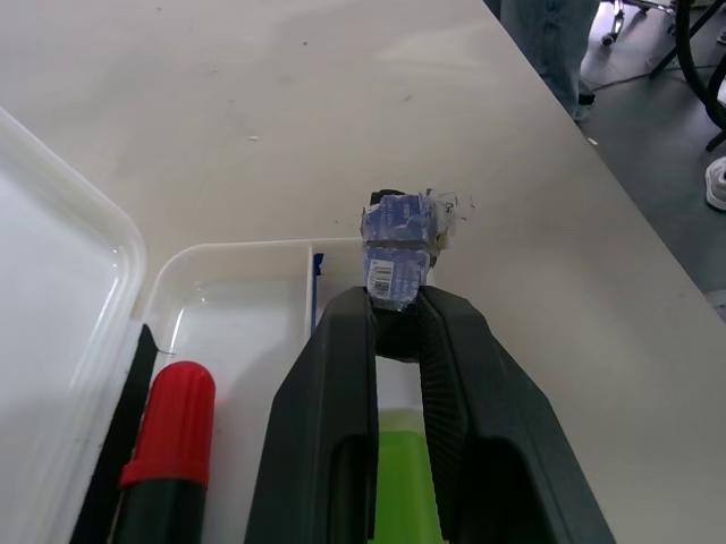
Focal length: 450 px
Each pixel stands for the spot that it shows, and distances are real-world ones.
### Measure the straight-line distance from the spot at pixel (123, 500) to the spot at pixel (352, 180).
Around 14 centimeters.

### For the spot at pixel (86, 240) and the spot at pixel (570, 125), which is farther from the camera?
The spot at pixel (570, 125) is the more distant one.

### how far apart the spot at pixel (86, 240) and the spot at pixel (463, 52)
Estimated: 24 centimeters.

